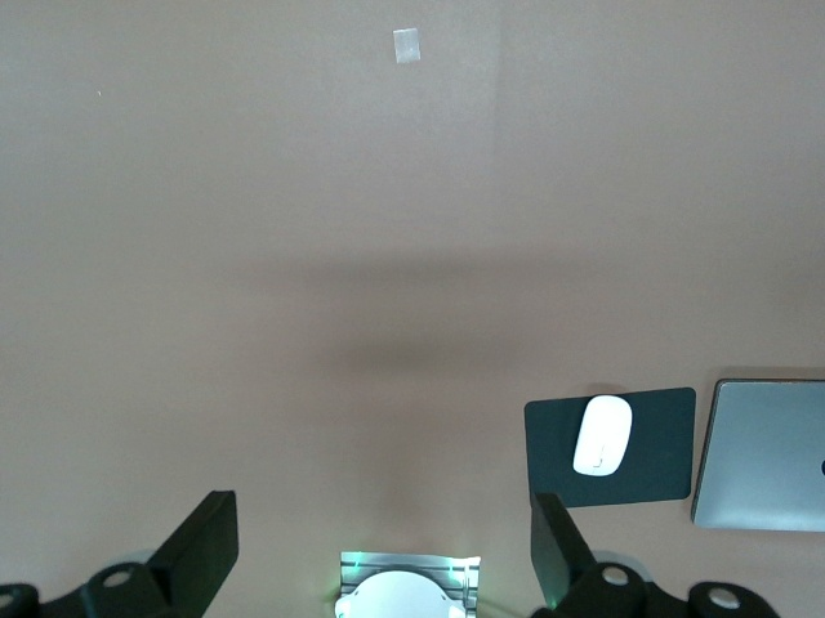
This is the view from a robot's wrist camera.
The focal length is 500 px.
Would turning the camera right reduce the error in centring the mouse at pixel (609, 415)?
Yes
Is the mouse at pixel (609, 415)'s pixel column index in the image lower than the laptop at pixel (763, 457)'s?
Yes
